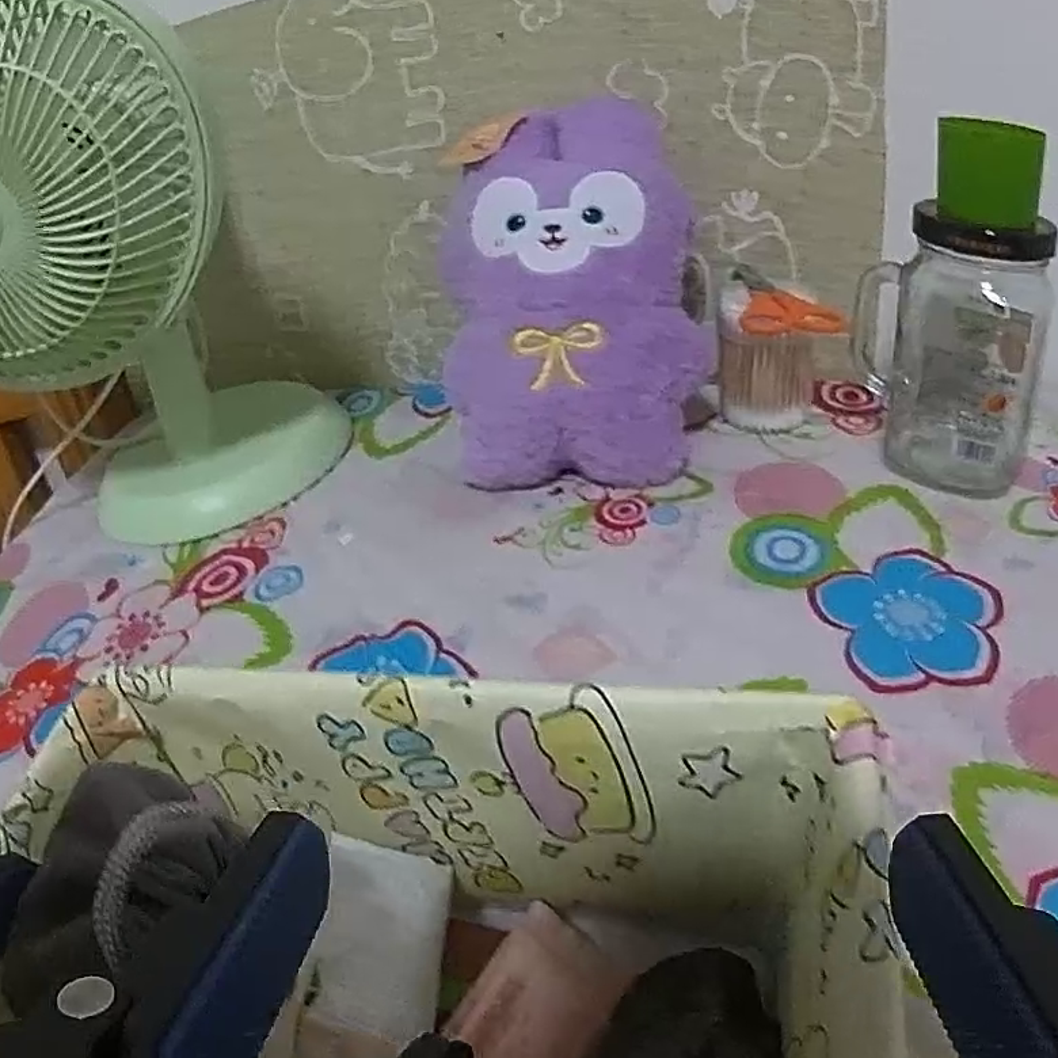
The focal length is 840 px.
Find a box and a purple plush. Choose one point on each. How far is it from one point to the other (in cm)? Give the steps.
Box: pixel (669, 802), depth ≈ 18.7 cm
Purple plush: pixel (579, 356), depth ≈ 39.2 cm
Difference across the image ≈ 16.7 cm
Depth difference = 39.2 - 18.7 = 20.5 cm
Total distance = sqrt(difference across the image^2 + depth difference^2) = sqrt(16.7^2 + 20.5^2) = 26.4 cm
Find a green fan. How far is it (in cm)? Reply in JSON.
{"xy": [37, 171], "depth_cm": 25.6}
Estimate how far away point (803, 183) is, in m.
0.444
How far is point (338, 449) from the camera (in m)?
0.479
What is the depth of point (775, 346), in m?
0.426
